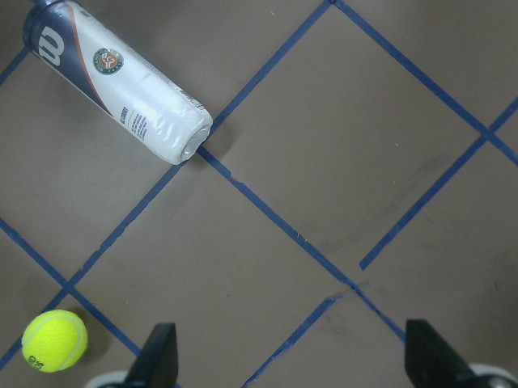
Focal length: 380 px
How far ahead along the tool axis is the can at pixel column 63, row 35 from the TCP?
A) 6.5 inches
B) 9.5 inches
Answer: B
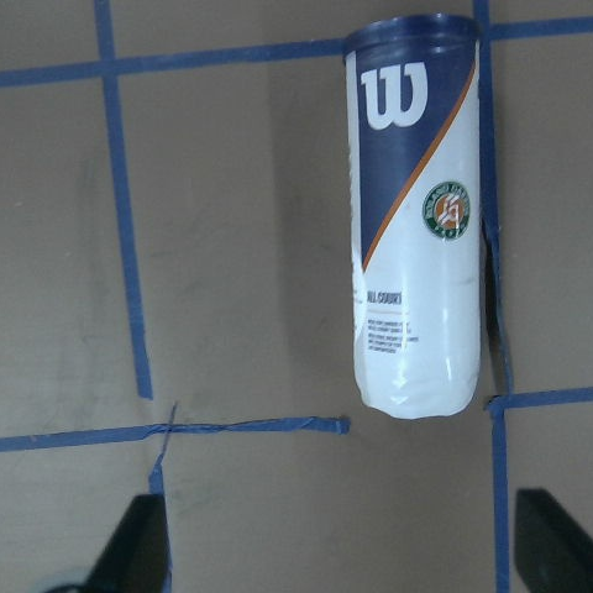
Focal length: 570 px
How far ahead along the tool axis is the can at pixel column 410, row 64 from the TCP?
A) 4.2 inches
B) 8.5 inches
C) 6.0 inches
Answer: C
